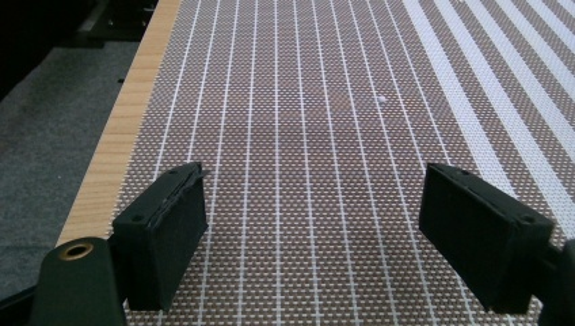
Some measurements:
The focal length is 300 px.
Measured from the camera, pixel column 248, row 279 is 10.4 centimetres away.
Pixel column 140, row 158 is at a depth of 13.0 centimetres.
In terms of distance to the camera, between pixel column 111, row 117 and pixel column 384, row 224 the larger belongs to pixel column 111, row 117.
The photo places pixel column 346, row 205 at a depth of 12.0 centimetres.
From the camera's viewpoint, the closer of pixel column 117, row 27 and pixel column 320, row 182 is pixel column 320, row 182.
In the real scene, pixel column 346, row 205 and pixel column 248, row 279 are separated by 4.7 centimetres, point to point.
